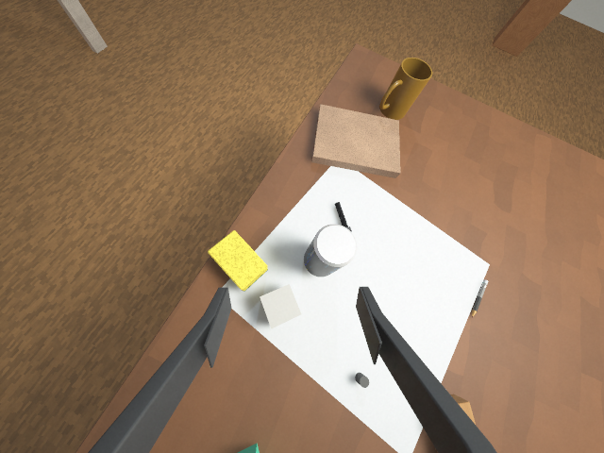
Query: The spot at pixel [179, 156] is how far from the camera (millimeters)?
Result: 1454 millimeters
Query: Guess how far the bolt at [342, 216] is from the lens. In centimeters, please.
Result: 46.4 centimeters
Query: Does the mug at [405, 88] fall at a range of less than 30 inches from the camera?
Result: Yep
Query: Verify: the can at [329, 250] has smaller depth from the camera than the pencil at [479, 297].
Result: Yep
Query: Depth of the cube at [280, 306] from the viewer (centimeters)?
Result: 35.5 centimeters
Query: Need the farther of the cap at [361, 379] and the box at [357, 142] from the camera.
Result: The box
